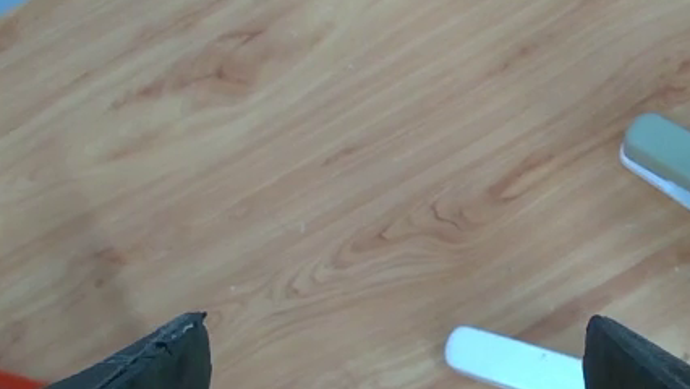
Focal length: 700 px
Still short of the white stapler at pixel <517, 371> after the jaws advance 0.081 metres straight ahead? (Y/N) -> Y
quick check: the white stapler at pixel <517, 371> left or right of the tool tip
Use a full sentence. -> From the hand's current position, the white stapler at pixel <517, 371> is to the right.
